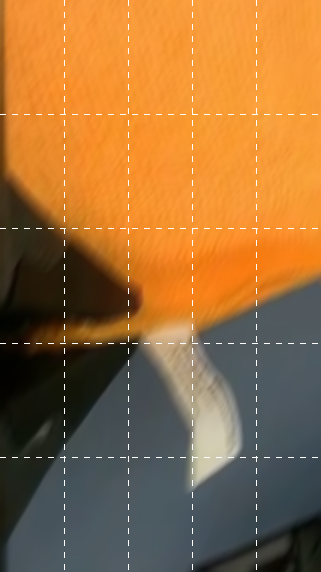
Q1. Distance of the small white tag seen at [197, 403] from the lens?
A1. Approximately 11.0 centimeters.

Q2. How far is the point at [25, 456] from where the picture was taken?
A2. Around 6.4 centimeters.

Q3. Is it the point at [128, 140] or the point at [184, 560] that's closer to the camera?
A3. the point at [128, 140]

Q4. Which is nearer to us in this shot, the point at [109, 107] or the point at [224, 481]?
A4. The point at [109, 107] is closer.

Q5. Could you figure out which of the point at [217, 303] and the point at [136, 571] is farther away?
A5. Farther: the point at [136, 571]

